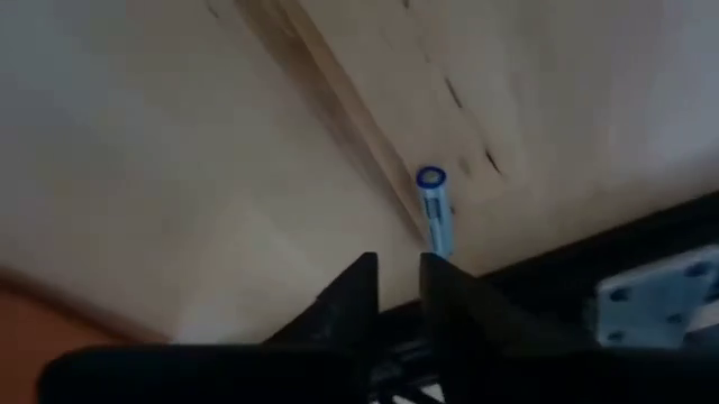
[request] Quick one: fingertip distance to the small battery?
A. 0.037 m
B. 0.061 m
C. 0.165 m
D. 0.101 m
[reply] A
